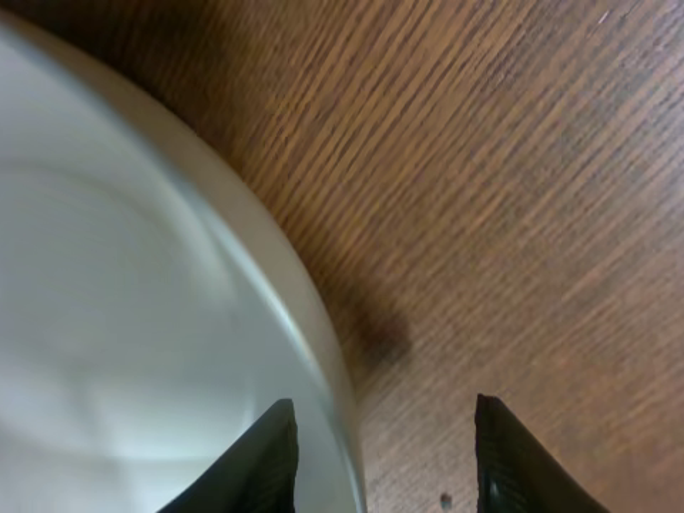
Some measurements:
(1) What's the distance from my viewpoint to point (292, 87) in cm?
Solution: ~10.4 cm
(2) Pick the nearer of point (378, 371) and point (406, 54).
Solution: point (406, 54)
(3) distance camera point (103, 134)
(Unit: cm)
Solution: ~11.2 cm
